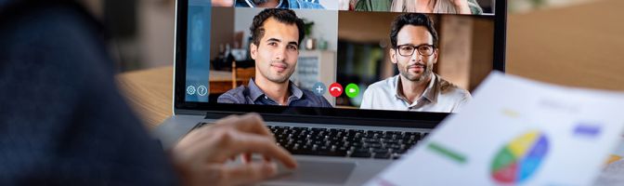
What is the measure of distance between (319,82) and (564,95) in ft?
2.12

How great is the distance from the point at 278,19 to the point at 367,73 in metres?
0.15

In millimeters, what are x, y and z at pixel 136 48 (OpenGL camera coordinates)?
(-750, 188, -3611)

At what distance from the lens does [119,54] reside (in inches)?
20.5

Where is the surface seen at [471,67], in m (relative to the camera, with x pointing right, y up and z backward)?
(0.22, 0.04, -1.20)

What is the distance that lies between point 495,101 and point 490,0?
0.61 m

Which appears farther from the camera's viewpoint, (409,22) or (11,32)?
(409,22)

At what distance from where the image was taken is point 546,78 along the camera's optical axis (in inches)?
67.1

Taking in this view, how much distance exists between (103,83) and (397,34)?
2.62 ft

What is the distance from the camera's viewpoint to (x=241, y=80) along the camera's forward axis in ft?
4.05

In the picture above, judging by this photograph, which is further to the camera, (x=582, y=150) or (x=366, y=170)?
(x=366, y=170)

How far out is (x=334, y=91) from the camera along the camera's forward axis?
1.23m

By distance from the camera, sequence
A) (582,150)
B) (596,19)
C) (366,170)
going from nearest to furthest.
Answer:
1. (582,150)
2. (366,170)
3. (596,19)

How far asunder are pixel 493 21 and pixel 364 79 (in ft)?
0.66

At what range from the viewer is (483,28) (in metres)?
1.21

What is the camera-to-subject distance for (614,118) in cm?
59

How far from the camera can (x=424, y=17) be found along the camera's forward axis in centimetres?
121

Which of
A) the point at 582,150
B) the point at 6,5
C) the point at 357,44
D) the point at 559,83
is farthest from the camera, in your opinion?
the point at 559,83

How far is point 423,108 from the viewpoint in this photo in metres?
1.21

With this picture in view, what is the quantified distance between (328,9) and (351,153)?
0.97 feet

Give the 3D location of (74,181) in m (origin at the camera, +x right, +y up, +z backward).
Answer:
(-0.12, -0.04, -0.42)

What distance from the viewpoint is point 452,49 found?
1.20m
